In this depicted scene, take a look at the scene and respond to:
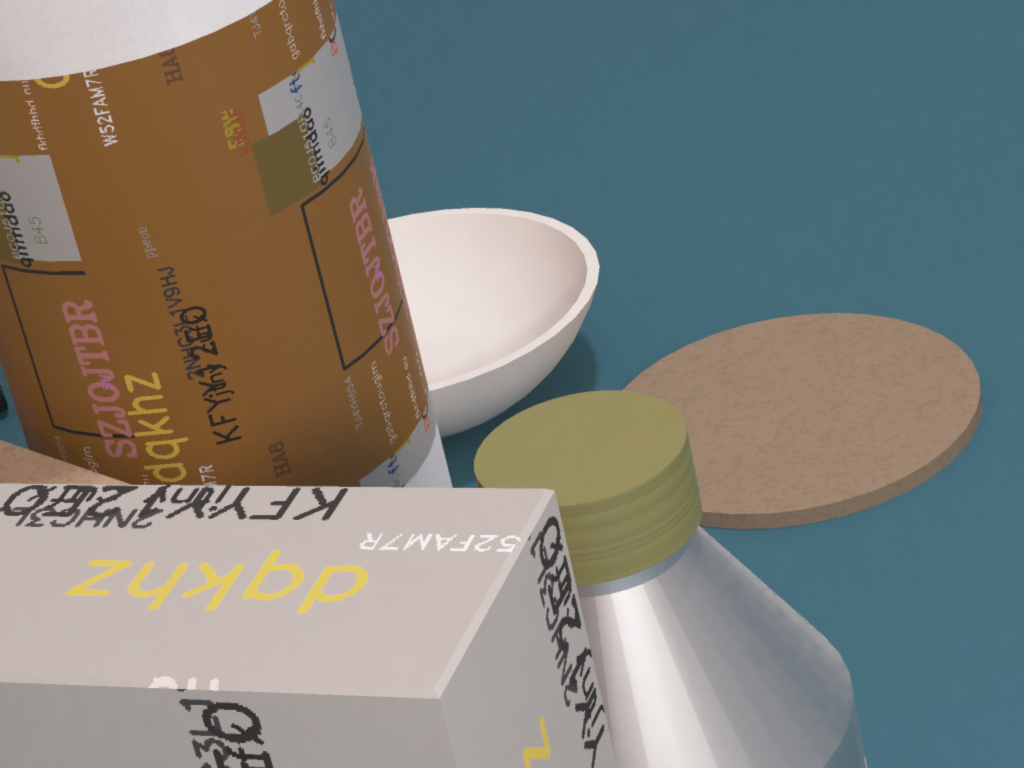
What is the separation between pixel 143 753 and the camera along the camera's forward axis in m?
0.357

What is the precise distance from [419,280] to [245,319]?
0.185m

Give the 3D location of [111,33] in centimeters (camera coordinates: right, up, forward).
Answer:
(-7.6, 6.7, 56.7)

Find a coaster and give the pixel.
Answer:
[816, 414]

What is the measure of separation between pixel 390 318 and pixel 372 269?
0.014 m

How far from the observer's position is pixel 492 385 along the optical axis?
0.708 metres

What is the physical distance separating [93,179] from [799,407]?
201 millimetres

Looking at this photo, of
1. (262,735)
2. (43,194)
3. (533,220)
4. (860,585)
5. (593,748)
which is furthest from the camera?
(533,220)

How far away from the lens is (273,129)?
1.935 feet

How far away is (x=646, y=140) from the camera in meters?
0.863

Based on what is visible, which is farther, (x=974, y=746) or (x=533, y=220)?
(x=533, y=220)

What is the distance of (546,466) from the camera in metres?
0.409

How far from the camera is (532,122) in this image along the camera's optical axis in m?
0.889

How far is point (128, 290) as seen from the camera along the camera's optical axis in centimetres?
59.3

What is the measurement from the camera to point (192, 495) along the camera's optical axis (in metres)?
0.386

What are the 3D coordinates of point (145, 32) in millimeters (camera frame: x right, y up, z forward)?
(-70, 67, 568)

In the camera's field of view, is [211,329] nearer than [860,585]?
Yes

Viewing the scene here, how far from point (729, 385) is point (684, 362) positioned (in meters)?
0.018
